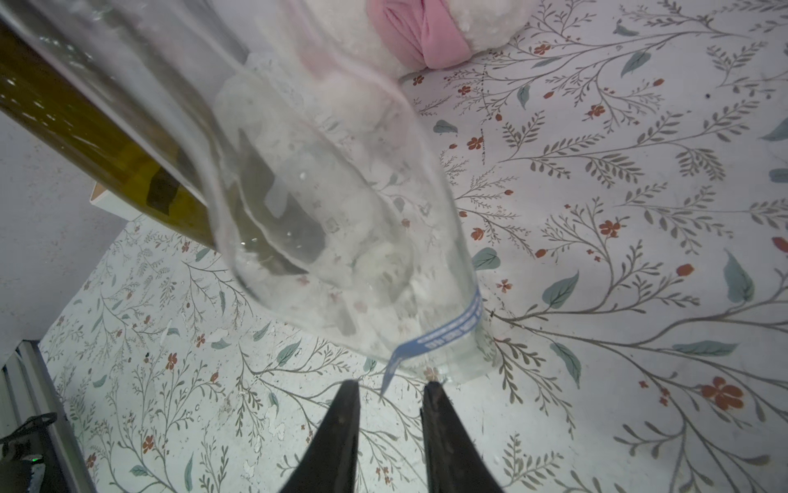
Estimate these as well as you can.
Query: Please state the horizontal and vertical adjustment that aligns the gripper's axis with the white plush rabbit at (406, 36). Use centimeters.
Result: 1.5cm to the right and 14.0cm up.
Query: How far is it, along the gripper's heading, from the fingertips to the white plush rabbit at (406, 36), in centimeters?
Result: 30.6cm.
